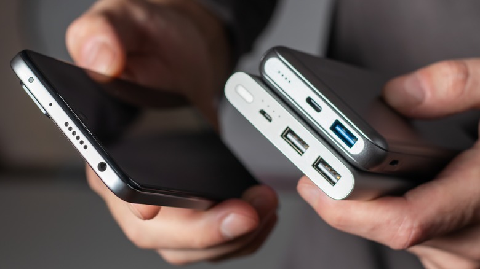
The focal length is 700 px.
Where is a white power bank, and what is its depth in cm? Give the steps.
Pixel: (306, 144)
Edge pixels: (226, 85), (378, 196)
Size in pixels = sqrt((378 - 226)**2 + (196 - 85)**2) = 188 px
True size ~ 7.8 cm
Depth = focal length * true size / size in pixels = 700 * 7.8 / 188 = 29.0 cm
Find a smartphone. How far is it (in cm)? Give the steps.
Pixel: (127, 152)
Edge pixels: (11, 63), (240, 196)
Size in pixels = sqrt((240 - 11)**2 + (196 - 63)**2) = 265 px
True size ~ 11.9 cm
Depth = focal length * true size / size in pixels = 700 * 11.9 / 265 = 31.4 cm
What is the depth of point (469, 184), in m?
0.315
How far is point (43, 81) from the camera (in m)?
0.280
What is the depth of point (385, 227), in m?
0.314
